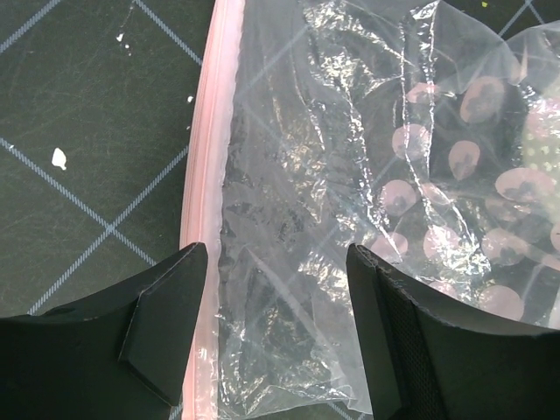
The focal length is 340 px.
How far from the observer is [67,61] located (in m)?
0.187

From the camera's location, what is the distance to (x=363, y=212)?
23.4 centimetres

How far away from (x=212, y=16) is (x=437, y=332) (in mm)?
210

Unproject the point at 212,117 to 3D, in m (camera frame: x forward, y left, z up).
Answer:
(0.172, 0.035, 0.046)

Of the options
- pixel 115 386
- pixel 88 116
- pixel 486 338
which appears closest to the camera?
pixel 486 338

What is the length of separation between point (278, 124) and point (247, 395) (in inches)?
6.70

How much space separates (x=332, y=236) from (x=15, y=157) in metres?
0.191

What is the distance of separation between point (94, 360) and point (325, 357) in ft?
0.589

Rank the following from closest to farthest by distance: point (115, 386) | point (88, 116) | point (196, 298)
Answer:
1. point (115, 386)
2. point (196, 298)
3. point (88, 116)

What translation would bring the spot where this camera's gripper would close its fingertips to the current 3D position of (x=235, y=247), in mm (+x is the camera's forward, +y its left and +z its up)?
(61, 25, -5)

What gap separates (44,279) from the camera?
191 millimetres

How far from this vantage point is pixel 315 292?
22.5cm

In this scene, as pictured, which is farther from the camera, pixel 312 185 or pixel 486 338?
pixel 312 185

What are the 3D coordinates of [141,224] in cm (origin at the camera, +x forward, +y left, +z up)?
(20.2, 8.3, -0.9)

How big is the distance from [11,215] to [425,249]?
25.8 cm

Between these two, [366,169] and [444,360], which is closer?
[444,360]

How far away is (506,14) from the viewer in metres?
0.255

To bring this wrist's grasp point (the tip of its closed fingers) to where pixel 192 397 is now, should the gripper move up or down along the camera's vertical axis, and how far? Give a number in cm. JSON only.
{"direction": "down", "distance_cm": 7.1}

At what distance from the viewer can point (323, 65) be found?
0.731 feet

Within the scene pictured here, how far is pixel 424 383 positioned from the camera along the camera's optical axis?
7.0 cm

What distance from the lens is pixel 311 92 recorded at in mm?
222

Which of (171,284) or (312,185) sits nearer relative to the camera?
(171,284)

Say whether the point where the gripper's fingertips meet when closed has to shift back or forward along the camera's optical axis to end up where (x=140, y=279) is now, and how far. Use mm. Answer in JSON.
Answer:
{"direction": "back", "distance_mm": 52}

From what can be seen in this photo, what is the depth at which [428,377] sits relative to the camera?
0.221 ft

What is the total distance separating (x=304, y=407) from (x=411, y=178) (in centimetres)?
17.5

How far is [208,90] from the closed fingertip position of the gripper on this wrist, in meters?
0.090

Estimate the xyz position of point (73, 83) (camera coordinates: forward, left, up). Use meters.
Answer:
(0.188, 0.116, 0.070)
